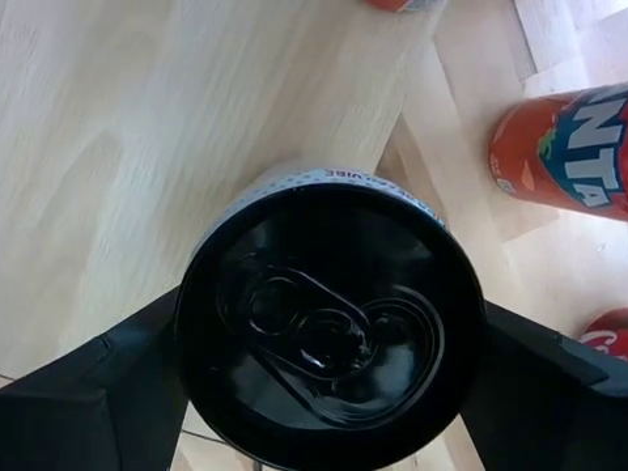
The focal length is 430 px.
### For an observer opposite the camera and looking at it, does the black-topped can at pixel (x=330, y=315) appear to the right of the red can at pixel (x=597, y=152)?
Yes.

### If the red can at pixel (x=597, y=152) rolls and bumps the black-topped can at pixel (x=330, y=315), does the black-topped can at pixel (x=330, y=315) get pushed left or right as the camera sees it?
Left.

